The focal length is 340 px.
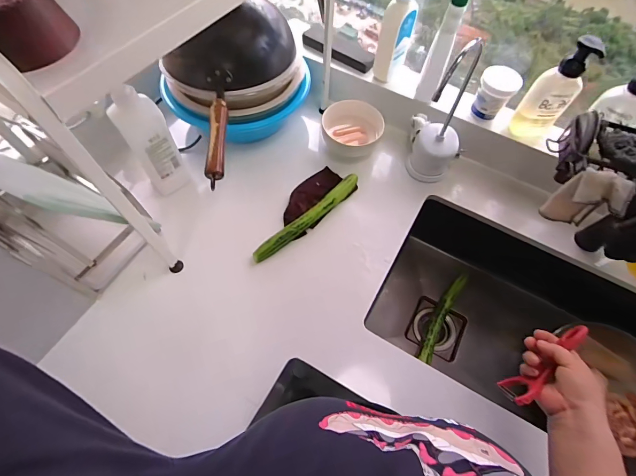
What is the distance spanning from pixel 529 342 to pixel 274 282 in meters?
0.449

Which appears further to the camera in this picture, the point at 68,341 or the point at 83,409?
the point at 68,341

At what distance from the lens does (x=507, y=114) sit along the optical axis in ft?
2.496

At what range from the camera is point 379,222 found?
0.801 m

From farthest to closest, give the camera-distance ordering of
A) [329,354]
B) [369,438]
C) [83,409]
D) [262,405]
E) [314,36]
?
[314,36] → [329,354] → [262,405] → [369,438] → [83,409]

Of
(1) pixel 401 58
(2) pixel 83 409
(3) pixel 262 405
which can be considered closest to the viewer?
(2) pixel 83 409

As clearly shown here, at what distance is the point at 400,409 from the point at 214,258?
454 mm

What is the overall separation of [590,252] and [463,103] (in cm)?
43.9

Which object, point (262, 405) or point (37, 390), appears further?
point (262, 405)

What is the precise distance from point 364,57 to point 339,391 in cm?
73.5

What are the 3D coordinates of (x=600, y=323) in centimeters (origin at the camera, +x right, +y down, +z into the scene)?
(69.1, 21.0, 82.5)

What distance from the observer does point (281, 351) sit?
624 mm

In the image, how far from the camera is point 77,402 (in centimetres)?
21.2

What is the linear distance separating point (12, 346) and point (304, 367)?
1.862 feet

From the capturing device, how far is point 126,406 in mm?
545

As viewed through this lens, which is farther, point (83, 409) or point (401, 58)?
point (401, 58)

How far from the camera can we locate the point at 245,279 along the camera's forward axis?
0.686 m

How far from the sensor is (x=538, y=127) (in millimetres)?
736

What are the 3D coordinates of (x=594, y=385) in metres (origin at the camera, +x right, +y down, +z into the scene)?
(0.356, 0.189, 0.434)

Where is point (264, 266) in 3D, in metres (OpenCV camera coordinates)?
(-0.112, 0.059, 0.703)

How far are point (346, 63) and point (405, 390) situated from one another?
748 millimetres

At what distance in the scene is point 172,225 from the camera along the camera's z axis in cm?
73.0

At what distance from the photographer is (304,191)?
766 mm
